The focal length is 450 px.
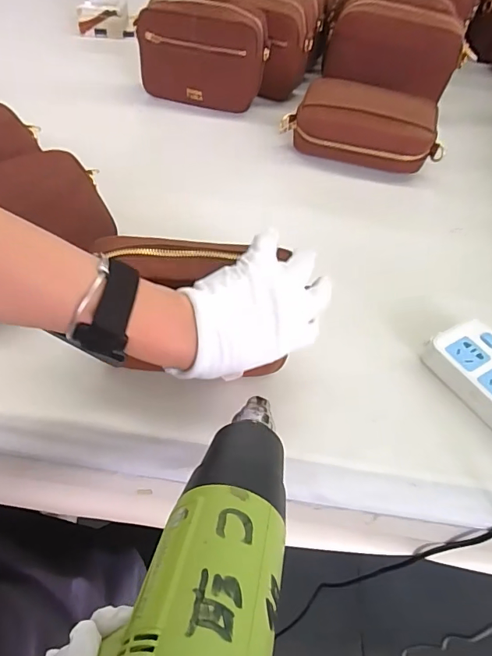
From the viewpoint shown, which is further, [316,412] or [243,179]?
[243,179]

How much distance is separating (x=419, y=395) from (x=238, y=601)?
343 mm

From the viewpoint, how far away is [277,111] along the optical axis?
0.803 m

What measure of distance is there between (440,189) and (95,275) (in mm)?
579

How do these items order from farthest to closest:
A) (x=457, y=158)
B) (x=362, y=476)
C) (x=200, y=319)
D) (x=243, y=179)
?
(x=457, y=158)
(x=243, y=179)
(x=362, y=476)
(x=200, y=319)

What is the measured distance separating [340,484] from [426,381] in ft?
0.520

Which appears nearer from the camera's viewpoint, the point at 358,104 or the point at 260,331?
the point at 260,331

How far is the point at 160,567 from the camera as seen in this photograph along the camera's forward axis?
0.207 meters

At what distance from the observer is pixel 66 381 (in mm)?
427

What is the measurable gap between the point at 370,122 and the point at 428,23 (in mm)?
196

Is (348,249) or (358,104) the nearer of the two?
(348,249)

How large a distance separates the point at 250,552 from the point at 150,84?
785 mm

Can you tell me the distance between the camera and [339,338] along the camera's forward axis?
1.649 ft

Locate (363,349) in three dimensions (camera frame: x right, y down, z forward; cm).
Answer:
(12.0, 3.3, 50.2)

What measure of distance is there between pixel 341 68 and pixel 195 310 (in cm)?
65.1

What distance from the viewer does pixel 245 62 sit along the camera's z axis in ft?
2.439

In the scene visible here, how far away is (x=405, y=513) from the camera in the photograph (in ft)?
1.299

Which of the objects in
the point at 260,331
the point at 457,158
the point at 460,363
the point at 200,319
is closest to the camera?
the point at 200,319

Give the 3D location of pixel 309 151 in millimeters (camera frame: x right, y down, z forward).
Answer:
(81, -240, 717)

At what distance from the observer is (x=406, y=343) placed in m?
0.517

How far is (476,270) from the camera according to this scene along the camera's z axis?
0.603 metres

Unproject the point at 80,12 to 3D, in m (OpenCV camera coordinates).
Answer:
(-0.325, -0.572, 0.915)

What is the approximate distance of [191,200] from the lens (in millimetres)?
678
